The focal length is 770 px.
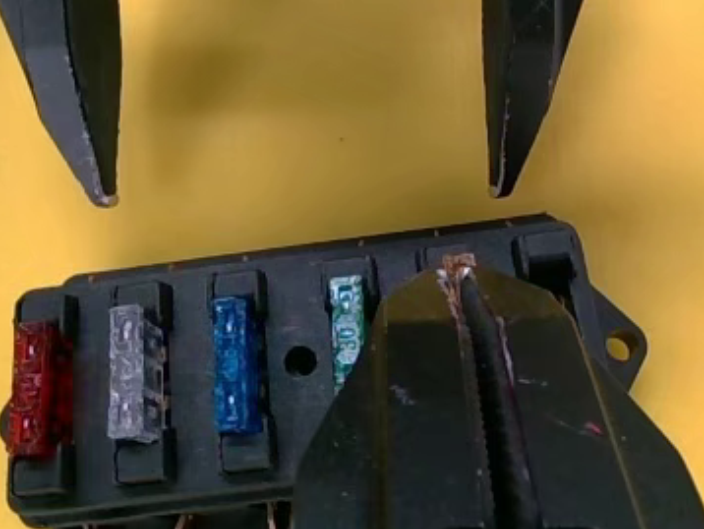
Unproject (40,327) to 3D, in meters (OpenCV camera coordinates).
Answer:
(-0.047, 0.010, 0.118)

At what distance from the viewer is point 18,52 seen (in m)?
0.131

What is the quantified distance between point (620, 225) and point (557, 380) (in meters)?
0.084

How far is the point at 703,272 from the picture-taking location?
14.1cm

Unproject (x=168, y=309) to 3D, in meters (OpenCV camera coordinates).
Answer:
(-0.029, 0.007, 0.122)

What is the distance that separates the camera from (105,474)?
0.115 metres

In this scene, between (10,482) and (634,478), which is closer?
(634,478)

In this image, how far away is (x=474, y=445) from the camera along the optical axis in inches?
2.49

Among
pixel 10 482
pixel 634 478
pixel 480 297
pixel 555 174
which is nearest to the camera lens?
pixel 634 478

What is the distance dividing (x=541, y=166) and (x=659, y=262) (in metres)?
0.029

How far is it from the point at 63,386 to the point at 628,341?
92 mm

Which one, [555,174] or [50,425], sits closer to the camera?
[50,425]

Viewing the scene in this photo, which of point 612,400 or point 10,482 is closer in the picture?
point 612,400

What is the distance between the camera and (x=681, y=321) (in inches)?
5.44

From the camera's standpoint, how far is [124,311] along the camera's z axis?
0.117 meters

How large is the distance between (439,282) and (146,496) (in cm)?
5.5

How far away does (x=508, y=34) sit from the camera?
12.8 centimetres

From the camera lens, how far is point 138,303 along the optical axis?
0.120 meters

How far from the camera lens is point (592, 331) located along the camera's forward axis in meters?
0.115

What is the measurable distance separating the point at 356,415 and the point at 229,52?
0.381ft

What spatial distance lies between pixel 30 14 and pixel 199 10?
4.9 cm

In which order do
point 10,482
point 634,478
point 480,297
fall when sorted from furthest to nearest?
point 10,482, point 480,297, point 634,478

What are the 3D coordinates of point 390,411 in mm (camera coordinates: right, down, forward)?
(3, 13, 67)
